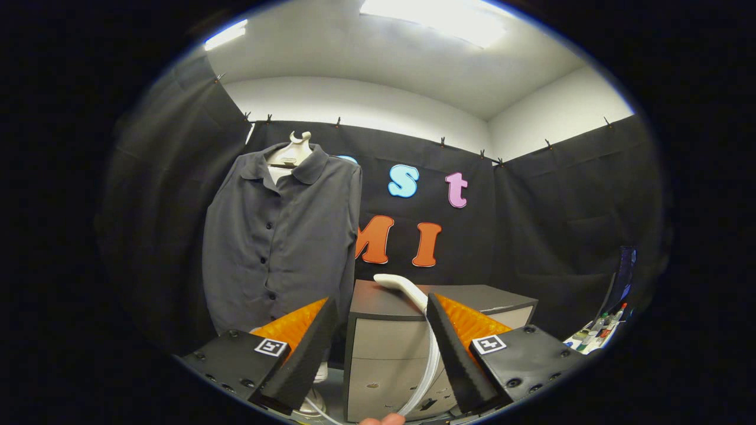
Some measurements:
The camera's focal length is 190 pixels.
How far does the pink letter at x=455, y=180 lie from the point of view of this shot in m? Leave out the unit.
1.394

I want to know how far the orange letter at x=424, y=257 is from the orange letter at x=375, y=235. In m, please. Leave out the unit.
0.384

